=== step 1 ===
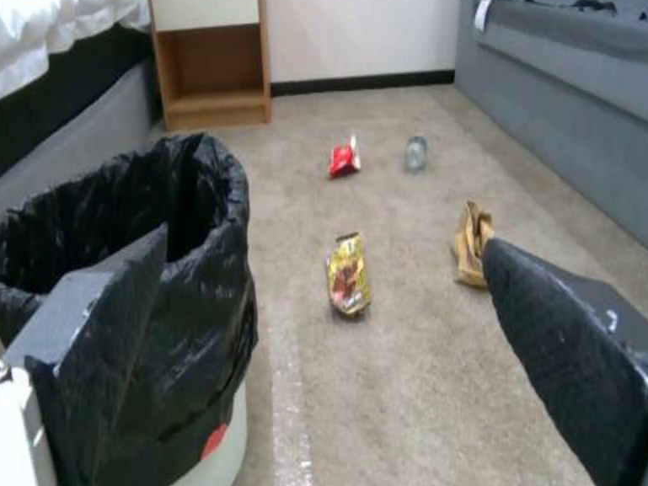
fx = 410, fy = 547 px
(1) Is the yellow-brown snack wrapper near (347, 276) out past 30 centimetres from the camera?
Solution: Yes.
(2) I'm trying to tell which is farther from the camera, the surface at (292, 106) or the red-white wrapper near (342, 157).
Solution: surface at (292, 106)
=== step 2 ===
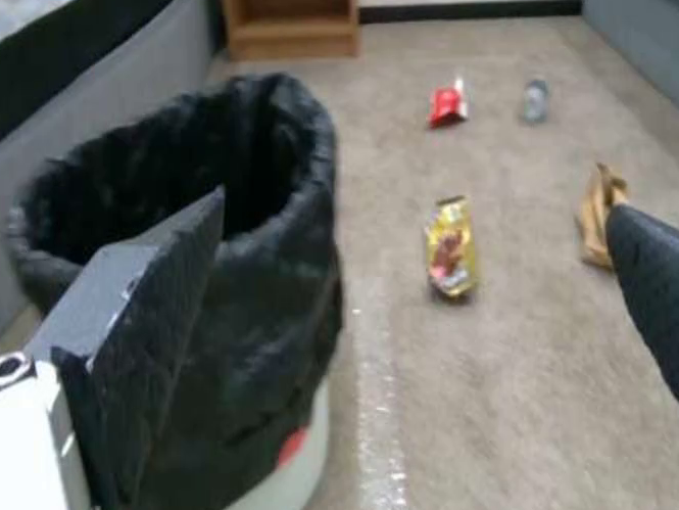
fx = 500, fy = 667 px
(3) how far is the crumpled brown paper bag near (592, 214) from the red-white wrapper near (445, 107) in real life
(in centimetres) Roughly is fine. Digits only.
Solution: 43
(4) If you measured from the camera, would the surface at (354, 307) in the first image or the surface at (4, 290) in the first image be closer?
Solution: surface at (4, 290) in the first image
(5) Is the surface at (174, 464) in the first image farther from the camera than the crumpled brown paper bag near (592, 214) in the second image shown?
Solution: No.
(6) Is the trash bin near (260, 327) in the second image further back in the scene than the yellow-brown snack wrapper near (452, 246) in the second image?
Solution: No.
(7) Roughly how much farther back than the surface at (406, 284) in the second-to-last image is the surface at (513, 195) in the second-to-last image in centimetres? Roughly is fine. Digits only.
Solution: 27
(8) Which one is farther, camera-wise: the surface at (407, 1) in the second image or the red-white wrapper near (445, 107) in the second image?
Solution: surface at (407, 1) in the second image
